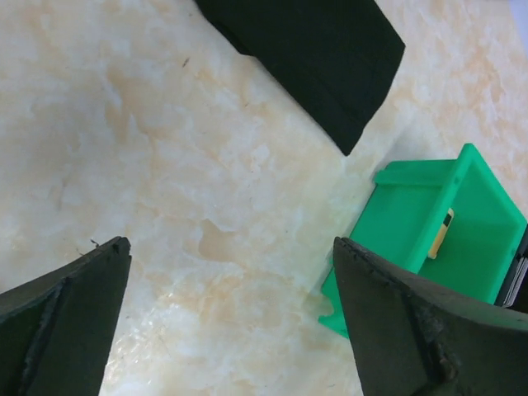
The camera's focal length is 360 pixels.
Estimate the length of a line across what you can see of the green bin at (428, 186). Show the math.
Actual size ≈ 14.0 cm
Opposite edges: (373, 179), (519, 241)
Apparent size = √((519 - 373)² + (241 - 179)²) = 159 px
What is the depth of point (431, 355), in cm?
7.5
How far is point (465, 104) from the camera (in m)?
0.40
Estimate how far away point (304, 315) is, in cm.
31.6
